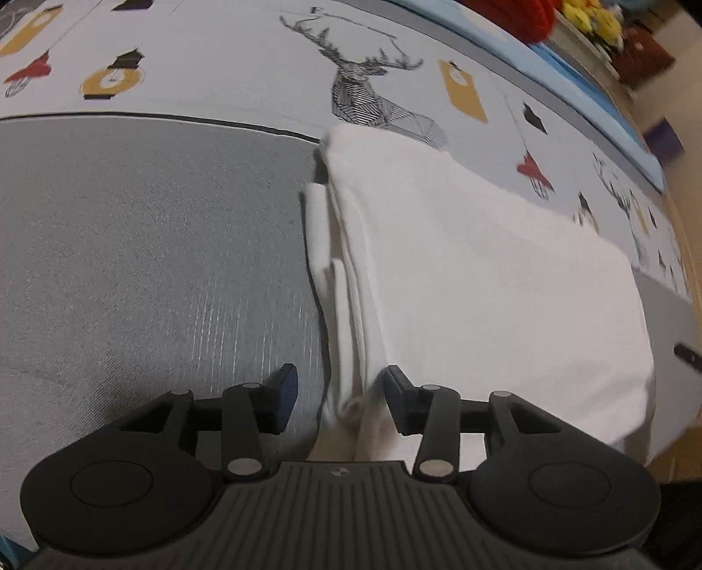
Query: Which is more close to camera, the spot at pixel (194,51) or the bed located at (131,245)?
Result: That's the bed located at (131,245).
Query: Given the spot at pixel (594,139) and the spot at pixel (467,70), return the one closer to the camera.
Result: The spot at pixel (467,70), it seems.
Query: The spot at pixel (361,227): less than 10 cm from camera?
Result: No.
